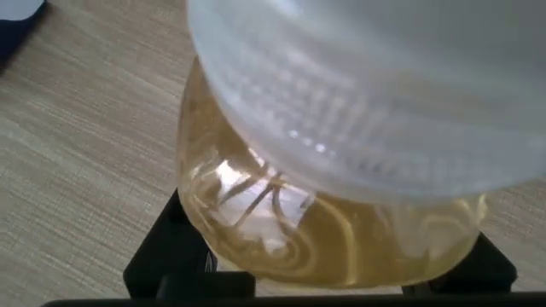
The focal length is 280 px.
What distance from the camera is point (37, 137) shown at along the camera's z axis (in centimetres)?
19.9

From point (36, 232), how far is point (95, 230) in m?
0.040

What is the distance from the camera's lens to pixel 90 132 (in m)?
0.200

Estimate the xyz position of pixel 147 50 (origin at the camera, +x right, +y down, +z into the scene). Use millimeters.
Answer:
(-97, -78, 215)

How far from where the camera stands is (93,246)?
0.182 m

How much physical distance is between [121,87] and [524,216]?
29.3 cm

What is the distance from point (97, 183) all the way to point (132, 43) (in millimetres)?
110

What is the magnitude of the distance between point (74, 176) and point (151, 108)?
2.75 inches

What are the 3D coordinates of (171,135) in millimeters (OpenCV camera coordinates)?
(-72, -12, 199)

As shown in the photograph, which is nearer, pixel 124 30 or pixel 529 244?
pixel 529 244

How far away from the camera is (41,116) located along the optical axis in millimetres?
203

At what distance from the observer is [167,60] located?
213 millimetres

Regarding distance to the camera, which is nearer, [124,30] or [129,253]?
[129,253]

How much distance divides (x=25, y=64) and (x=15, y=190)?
98 millimetres

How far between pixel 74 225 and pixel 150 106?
95 millimetres

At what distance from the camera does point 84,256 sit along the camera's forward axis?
18.0 centimetres

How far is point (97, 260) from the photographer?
18.0cm

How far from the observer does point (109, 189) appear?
190 millimetres

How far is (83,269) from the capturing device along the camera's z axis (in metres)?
0.179

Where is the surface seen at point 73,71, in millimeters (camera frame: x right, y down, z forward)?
(-152, -62, 212)
